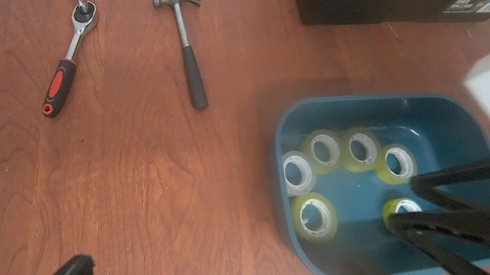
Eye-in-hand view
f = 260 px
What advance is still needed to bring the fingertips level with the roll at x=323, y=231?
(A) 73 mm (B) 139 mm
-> (B)
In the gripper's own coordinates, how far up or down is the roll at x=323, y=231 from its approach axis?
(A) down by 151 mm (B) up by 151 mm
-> (A)
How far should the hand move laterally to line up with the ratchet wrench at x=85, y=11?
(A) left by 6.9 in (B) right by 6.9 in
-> (A)
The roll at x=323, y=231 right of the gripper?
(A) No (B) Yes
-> (B)
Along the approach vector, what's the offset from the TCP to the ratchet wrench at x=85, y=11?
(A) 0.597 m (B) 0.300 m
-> (B)
